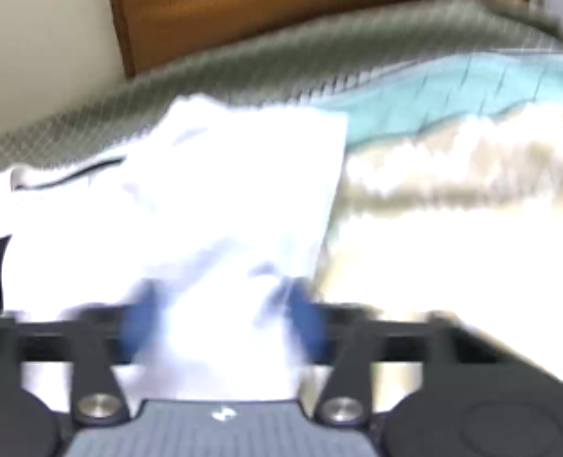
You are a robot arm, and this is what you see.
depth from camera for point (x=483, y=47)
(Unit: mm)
That's 265 millimetres.
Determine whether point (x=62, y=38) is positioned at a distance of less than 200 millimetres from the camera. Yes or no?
no
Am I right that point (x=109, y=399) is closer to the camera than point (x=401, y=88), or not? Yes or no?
yes
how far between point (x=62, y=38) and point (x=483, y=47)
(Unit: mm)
Looks like 364 millimetres.
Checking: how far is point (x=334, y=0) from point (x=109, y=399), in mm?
About 315 millimetres, straight-line.
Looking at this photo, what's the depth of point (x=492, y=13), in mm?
Maybe 282 millimetres.
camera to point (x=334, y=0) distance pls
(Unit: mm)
The depth is 286 millimetres.
